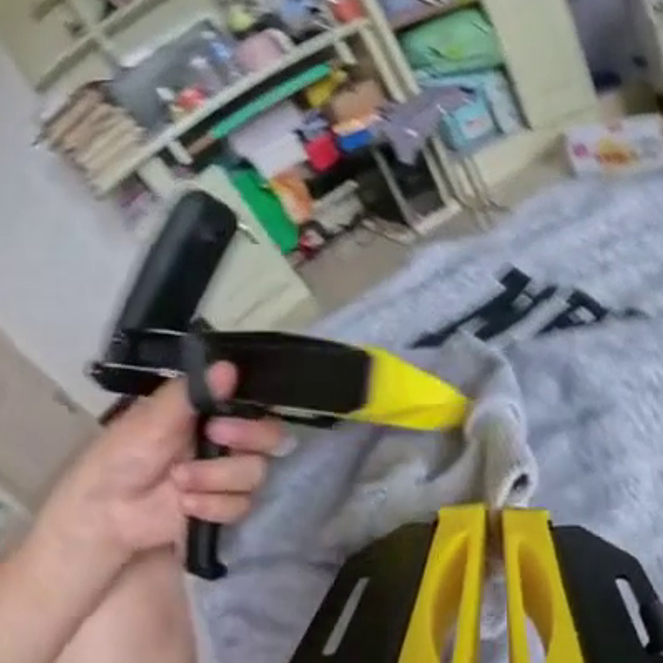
Input: Can you tell how much farther the camera is from the surface at (296,319) than from the surface at (258,539)?
Output: 87.3in.
Input: Can you tell how much farther the camera is from the surface at (643,190) than from the surface at (572,462)?
Output: 11.0in.
Input: Can you tell how much farther the camera is from the surface at (652,142) than from the surface at (653,524)?
Output: 67.2in.
Input: How far back from the lens is the surface at (497,273)?
Output: 21.5in.
